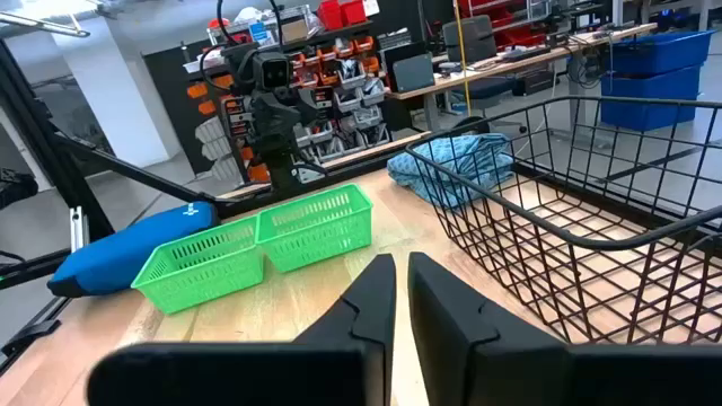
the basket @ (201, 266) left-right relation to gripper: left
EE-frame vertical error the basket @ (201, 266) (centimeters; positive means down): 16.1
